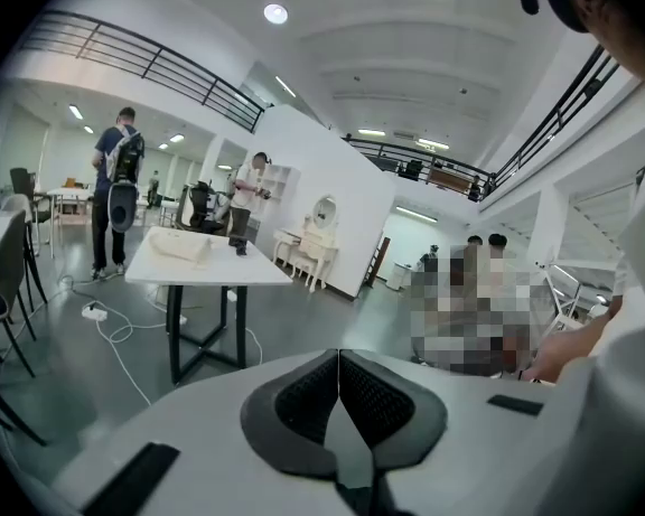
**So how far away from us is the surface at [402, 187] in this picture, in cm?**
Approx. 387 cm.

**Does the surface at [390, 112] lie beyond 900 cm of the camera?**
Nope.

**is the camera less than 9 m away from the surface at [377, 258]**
Yep.

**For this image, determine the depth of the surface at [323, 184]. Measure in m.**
Approx. 3.08 m.

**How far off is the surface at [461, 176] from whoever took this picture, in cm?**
Approx. 328 cm.

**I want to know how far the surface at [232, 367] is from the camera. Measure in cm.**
Approx. 99 cm.

